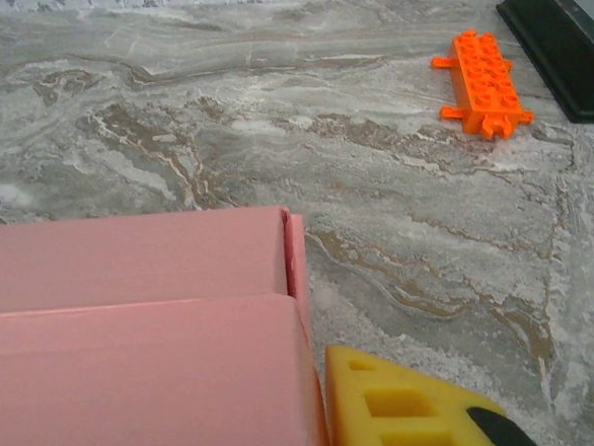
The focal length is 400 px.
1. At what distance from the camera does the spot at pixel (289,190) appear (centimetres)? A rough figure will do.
The camera is 24 centimetres from the spot at pixel (289,190).
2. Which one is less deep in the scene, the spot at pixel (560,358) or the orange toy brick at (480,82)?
The spot at pixel (560,358) is in front.
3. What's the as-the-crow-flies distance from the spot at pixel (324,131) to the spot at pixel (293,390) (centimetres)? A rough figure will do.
Somewhere around 22 centimetres.
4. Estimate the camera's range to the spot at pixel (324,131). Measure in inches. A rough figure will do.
The depth is 11 inches.
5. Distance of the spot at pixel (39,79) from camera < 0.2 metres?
Nope.
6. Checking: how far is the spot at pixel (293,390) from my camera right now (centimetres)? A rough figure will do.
It's 6 centimetres away.
